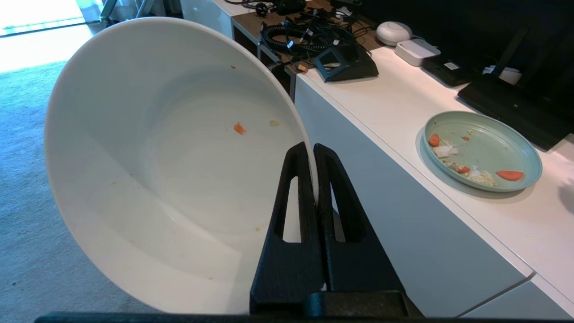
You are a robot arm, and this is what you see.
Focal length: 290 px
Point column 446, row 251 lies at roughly 495 millimeters from the camera.
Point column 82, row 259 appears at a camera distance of 795 millimeters.
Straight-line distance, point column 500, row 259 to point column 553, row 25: 506 millimeters.
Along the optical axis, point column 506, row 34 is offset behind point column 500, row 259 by 247 millimeters.
